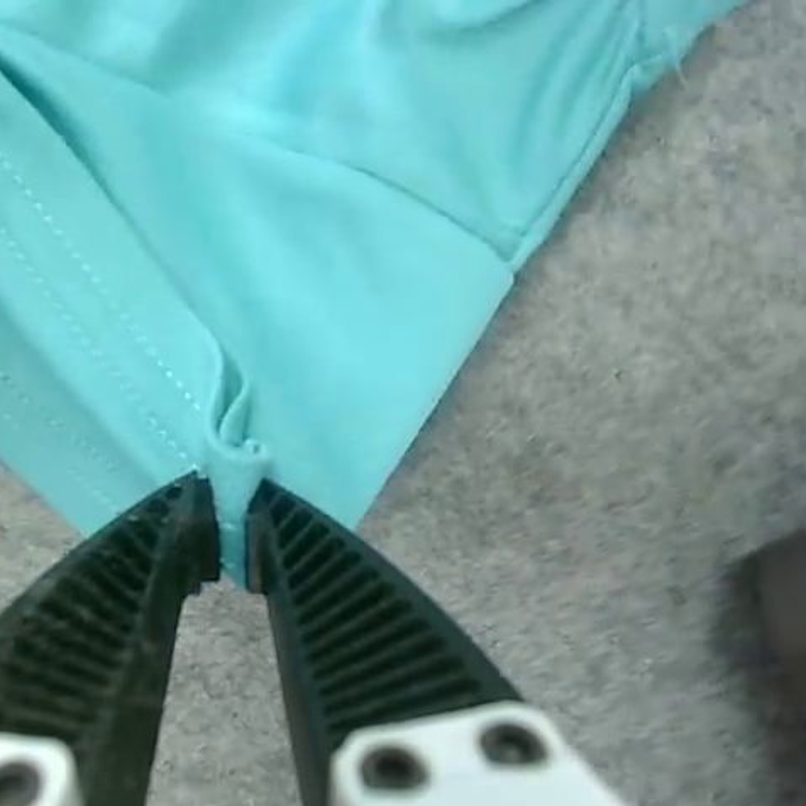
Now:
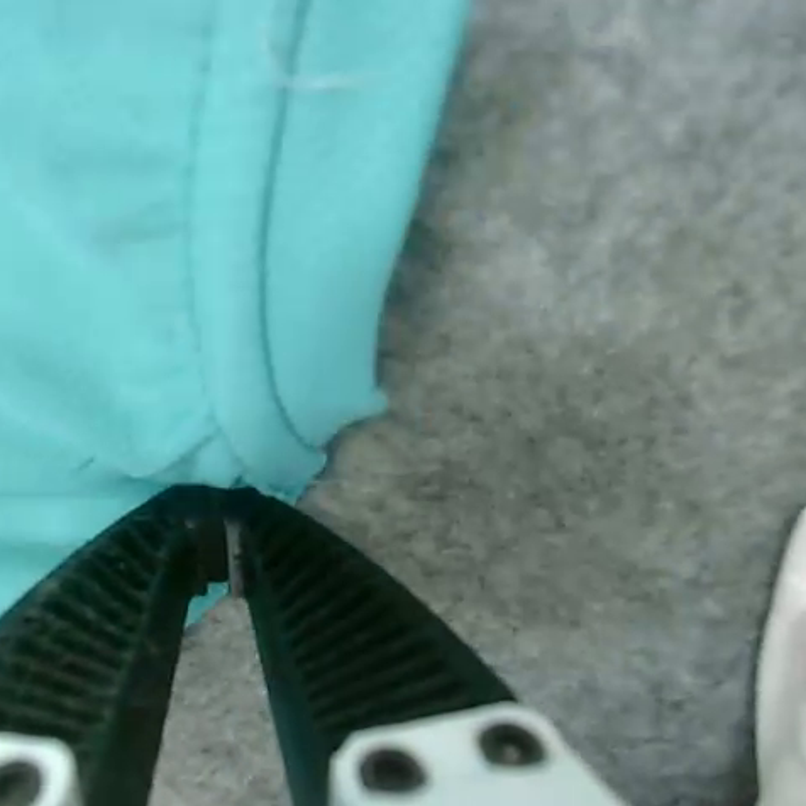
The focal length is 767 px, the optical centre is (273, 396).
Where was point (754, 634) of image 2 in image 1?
out of view
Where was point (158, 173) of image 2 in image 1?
out of view
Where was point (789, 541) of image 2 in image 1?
out of view
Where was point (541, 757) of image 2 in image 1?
on the gripper
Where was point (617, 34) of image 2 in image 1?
out of view
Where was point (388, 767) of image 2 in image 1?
on the gripper
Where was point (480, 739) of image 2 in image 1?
on the gripper
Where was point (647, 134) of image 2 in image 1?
out of view
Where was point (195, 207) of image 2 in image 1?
out of view
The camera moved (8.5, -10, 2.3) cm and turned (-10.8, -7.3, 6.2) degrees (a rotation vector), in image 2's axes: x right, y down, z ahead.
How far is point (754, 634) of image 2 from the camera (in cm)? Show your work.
Same point in image 1: out of view, so can't triangulate
Depth by eye ~ 12.5 cm
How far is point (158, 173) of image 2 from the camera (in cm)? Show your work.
Same point in image 1: out of view, so can't triangulate
Depth by eye ~ 9.8 cm
